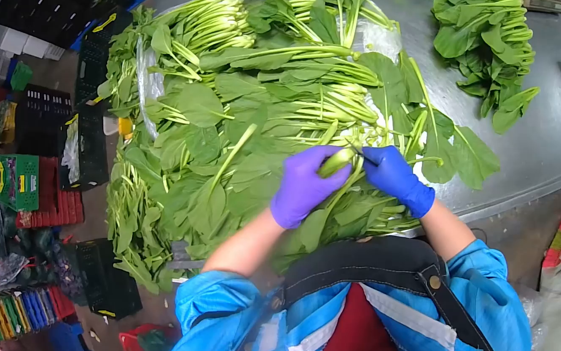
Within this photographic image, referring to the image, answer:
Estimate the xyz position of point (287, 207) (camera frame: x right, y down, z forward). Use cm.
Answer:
(1.0, 4.3, 35.1)

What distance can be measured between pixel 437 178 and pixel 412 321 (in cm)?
41.9

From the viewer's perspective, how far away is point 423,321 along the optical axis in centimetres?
16.6

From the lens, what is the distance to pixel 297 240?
0.428m

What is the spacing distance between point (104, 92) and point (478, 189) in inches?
55.96

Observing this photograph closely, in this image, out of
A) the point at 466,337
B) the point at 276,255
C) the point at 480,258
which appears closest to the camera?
the point at 466,337

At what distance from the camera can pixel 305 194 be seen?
0.347 meters

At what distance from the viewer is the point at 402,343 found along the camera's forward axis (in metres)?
0.167

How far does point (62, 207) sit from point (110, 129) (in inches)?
34.08

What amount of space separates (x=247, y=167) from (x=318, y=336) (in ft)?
1.337

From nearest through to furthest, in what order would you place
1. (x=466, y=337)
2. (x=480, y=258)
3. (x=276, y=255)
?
(x=466, y=337), (x=480, y=258), (x=276, y=255)

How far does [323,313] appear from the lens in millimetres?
210

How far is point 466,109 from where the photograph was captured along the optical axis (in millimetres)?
483

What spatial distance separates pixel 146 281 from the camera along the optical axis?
35.75 inches

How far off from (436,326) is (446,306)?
55mm

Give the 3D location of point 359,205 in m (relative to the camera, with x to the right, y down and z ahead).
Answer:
(0.151, 0.057, 0.482)

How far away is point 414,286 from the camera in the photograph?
231mm

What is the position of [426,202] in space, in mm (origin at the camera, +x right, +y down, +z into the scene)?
(226, 40, 353)

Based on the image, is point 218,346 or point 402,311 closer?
point 402,311

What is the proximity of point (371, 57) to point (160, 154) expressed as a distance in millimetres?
558

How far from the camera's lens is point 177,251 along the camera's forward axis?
0.660m

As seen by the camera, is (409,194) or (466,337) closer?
(466,337)

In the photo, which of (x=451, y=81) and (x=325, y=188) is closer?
(x=325, y=188)
